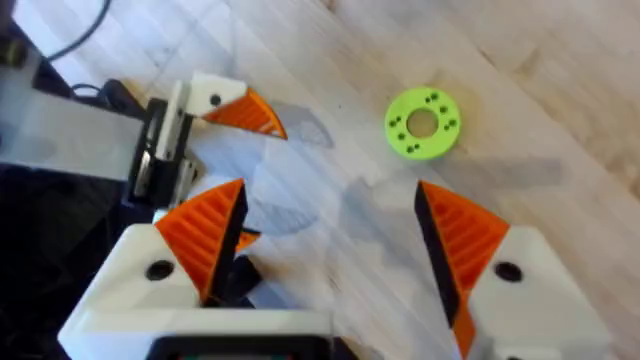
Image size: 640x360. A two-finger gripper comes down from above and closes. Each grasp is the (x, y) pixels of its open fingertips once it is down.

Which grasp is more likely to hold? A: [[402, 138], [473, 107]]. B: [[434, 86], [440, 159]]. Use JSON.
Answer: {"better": "B", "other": "finger_hits_object"}

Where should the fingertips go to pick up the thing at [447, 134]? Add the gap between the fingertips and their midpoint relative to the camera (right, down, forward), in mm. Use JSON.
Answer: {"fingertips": [[422, 124], [464, 138]], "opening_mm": 52, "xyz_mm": [145, -53, 446]}

